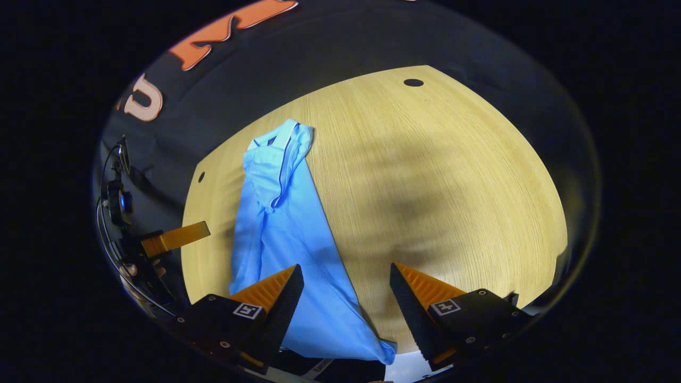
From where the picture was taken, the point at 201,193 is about 47 cm away.
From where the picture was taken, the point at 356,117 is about 33 cm away.
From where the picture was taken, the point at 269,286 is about 10 cm away.
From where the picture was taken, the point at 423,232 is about 19 cm away.
